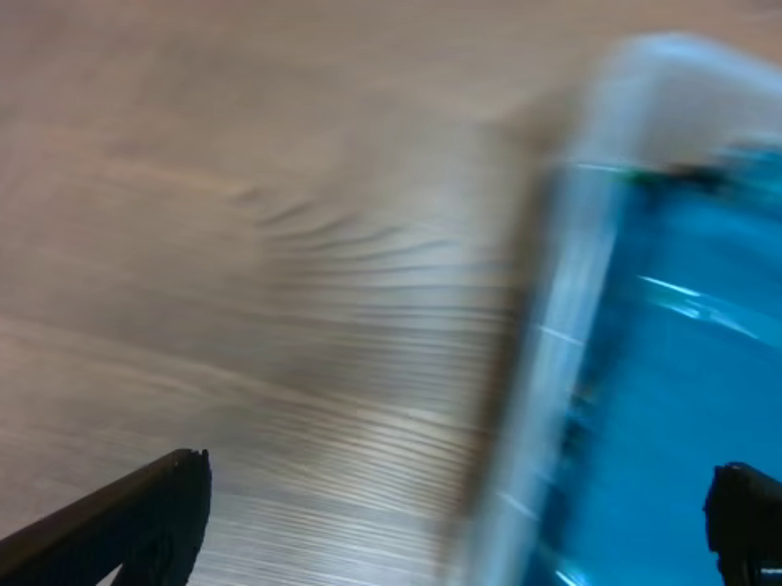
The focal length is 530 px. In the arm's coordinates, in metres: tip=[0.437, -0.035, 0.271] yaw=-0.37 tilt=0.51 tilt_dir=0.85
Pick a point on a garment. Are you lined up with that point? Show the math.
Garment: pixel (760, 323)
Going straight down, the gripper lands at: (386, 349)
Gap right in the picture ≈ 0.180 m
Gap up in the picture ≈ 0.024 m
Picture right, in the arm's axes = (cos(yaw), sin(yaw)) = (cos(-0.37), sin(-0.37)) = (0.932, -0.362)
Picture up, in the arm's axes = (-sin(yaw), cos(yaw)) = (0.362, 0.932)
Move = gap right · picture right + gap up · picture up = 0.180 · (0.932, -0.362) + 0.024 · (0.362, 0.932) = (0.176, -0.043) m
Target = tip + move = (0.437, -0.035) + (0.176, -0.043) = (0.613, -0.078) m
Length of the move = √(0.176² + (-0.043)²) = 0.181 m
Lined up (within 0.02 m)? 0.181 ≥ 0.02, so no
